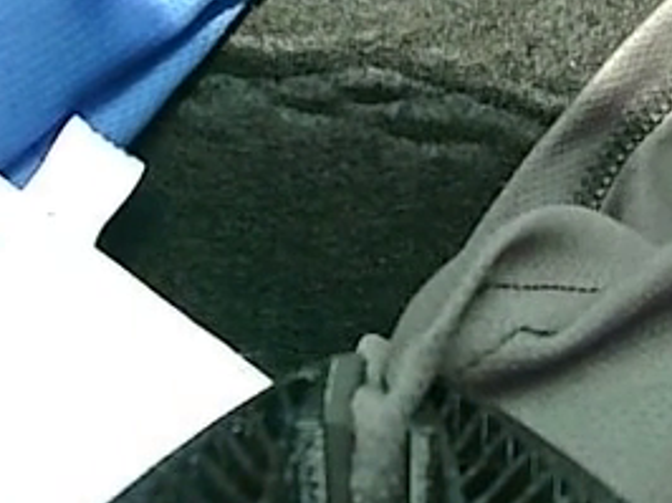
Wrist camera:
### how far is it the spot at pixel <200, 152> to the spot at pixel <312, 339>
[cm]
4.0 cm

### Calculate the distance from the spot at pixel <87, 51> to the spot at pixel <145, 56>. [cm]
1.0 cm

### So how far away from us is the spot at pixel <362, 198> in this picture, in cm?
21.1 cm

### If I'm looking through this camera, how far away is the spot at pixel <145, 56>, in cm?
20.2 cm

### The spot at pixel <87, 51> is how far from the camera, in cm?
19.7 cm

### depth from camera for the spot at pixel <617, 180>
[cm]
18.8 cm

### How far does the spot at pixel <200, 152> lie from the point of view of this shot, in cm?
21.3 cm

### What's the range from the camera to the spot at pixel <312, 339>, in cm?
21.5 cm

